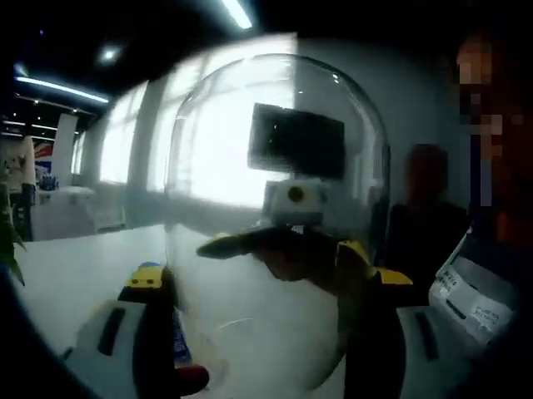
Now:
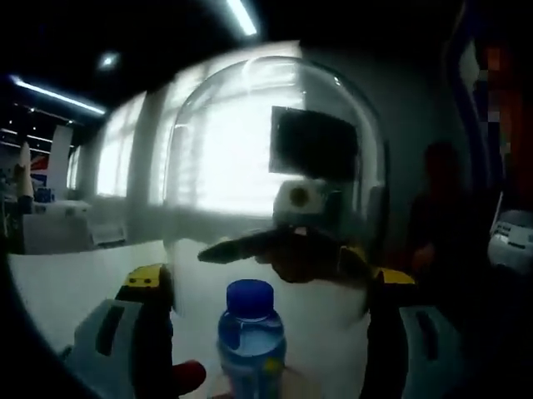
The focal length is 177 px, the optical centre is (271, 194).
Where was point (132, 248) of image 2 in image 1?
[127, 232]
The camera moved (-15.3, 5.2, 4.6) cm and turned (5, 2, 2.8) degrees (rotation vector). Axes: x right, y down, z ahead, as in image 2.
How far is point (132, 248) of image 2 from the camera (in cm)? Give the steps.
Match in image 1: (127, 232)
Lens distortion: too large to triangulate
Depth ≈ 68.5 cm
